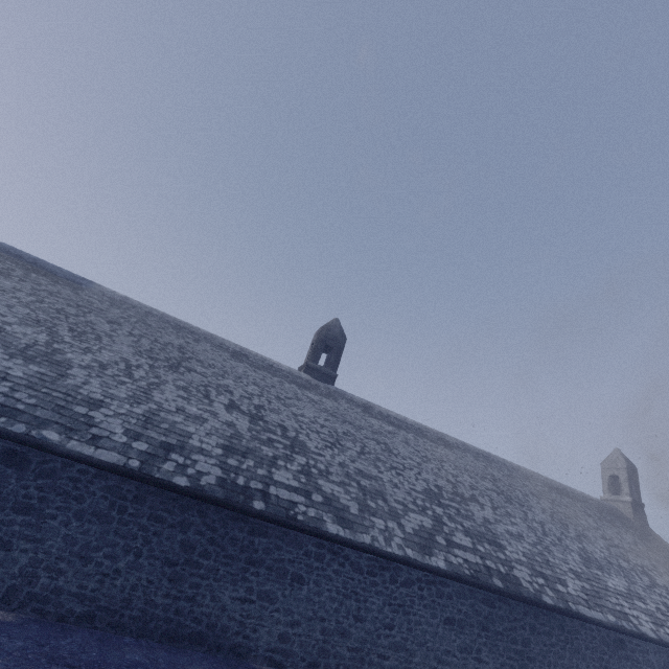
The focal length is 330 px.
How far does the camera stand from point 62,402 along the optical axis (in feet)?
27.9

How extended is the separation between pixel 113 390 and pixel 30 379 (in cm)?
184

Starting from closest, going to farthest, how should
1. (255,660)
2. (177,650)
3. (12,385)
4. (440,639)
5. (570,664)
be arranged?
(177,650), (255,660), (12,385), (440,639), (570,664)

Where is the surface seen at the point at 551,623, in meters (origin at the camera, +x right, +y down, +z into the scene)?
(6.87, 9.16, 10.60)

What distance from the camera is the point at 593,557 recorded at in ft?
48.1

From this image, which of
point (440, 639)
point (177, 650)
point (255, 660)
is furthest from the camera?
point (440, 639)

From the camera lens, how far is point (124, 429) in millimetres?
8734

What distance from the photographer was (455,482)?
14.9 m

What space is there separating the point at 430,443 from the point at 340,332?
25.1 feet

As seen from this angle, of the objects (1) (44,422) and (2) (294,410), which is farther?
(2) (294,410)

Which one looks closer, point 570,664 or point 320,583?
point 320,583

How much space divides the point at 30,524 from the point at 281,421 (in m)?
7.15

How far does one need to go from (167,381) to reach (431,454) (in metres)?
12.4

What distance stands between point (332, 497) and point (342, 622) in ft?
9.58

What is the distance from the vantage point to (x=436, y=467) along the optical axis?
50.5 ft

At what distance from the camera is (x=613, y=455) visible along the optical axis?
24.1 meters

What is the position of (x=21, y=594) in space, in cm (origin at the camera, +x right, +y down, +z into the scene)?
(-616, 511, 658)

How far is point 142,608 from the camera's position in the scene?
7.17 metres

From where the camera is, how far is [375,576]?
9.14m

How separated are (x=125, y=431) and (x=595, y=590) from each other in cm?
1721

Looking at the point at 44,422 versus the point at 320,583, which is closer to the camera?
the point at 44,422

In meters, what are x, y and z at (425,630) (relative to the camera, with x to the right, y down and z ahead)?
(2.50, 8.10, 9.14)

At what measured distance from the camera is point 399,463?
14156 millimetres
